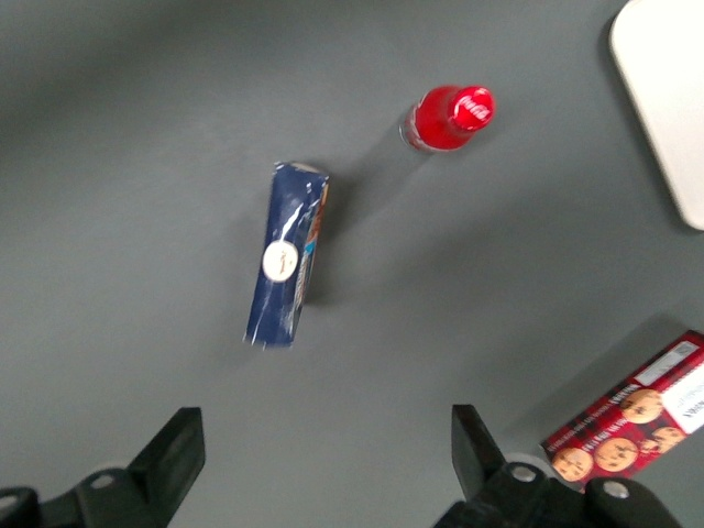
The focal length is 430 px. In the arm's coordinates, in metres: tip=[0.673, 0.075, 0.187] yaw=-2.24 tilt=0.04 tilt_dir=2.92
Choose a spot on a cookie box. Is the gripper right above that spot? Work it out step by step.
Cookie box: pixel (289, 254)
Where the gripper would land: (335, 272)
Gap right in the image ≈ -0.029 m
Gap up in the image ≈ 0.035 m
Image right, in the arm's axes = (cos(yaw), sin(yaw)) = (cos(-2.24), sin(-2.24)) = (-0.620, -0.784)
Image up, in the arm's axes = (-sin(yaw), cos(yaw)) = (0.784, -0.620)
Move = gap right × image right + gap up × image up = -0.029 × (-0.620, -0.784) + 0.035 × (0.784, -0.620) = (0.045, 0.001) m
Goal = tip + move = (0.673, 0.075) + (0.045, 0.001) = (0.718, 0.076) m
Length of the move = √(0.045² + 0.001²) = 0.045 m
Lined up (within 0.02 m)? 0.045 ≥ 0.02, so no
